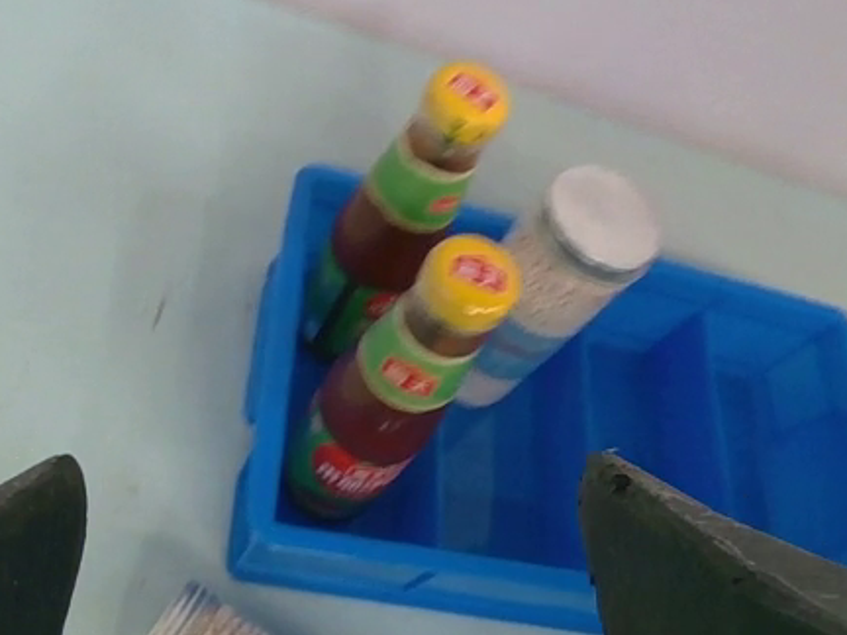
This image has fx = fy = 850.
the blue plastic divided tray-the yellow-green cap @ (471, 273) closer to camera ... yellow-green cap
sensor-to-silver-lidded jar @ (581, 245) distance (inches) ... 14
